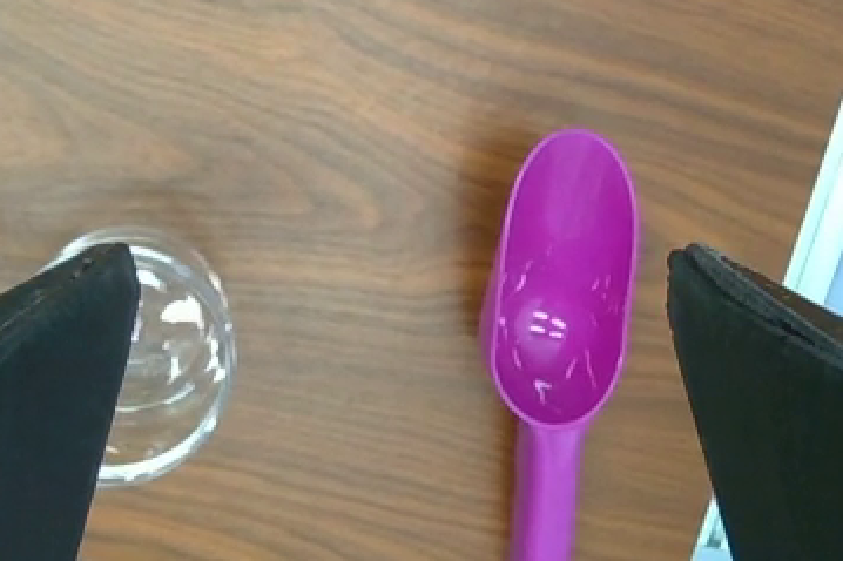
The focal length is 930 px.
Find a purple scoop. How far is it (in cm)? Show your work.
Location: (560, 301)
Edge pixels: (490, 368), (612, 393)
Size in pixels = √((612 - 490)² + (393 - 368)²) = 125 px
Actual size ≈ 5.2 cm
Distance from the camera = focal length × actual size / size in pixels = 930 × 5.2 / 125 = 38.7 cm
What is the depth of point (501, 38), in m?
0.393
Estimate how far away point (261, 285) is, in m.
0.387
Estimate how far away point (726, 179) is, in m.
0.423
